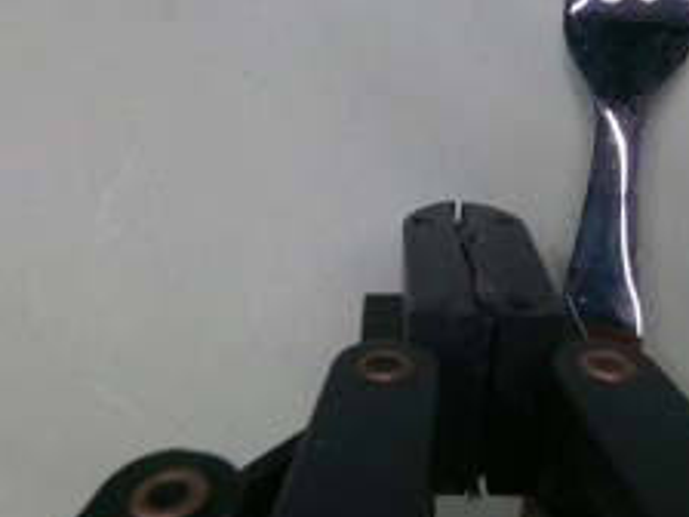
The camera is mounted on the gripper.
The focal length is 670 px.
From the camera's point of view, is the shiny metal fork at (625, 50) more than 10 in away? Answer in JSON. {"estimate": false}
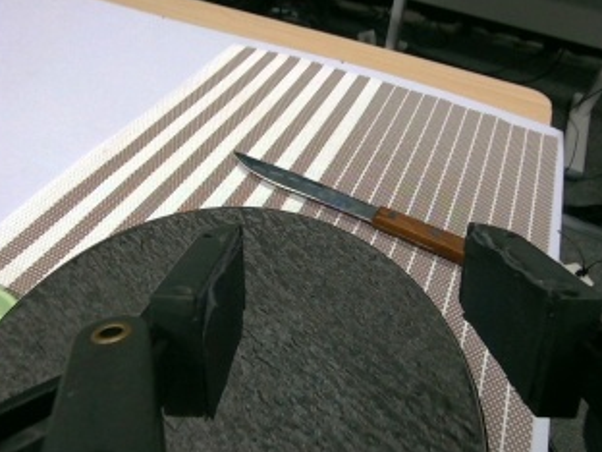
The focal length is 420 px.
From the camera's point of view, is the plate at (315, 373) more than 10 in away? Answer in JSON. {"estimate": false}
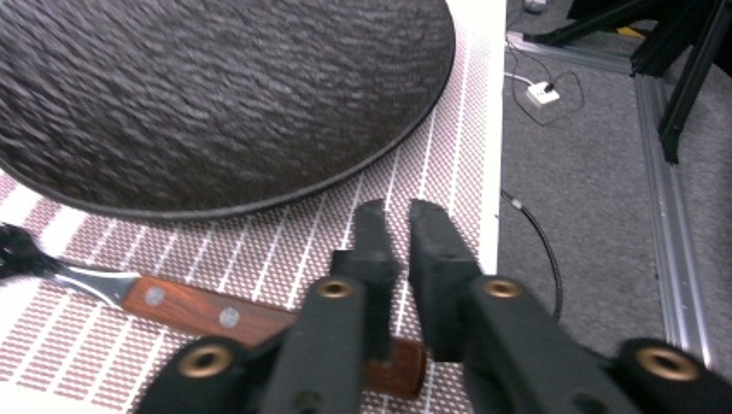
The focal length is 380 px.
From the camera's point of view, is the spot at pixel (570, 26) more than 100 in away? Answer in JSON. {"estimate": false}
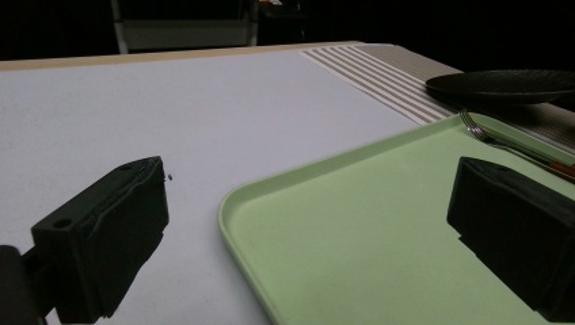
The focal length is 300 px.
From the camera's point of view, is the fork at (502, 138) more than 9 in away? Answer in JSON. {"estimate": true}
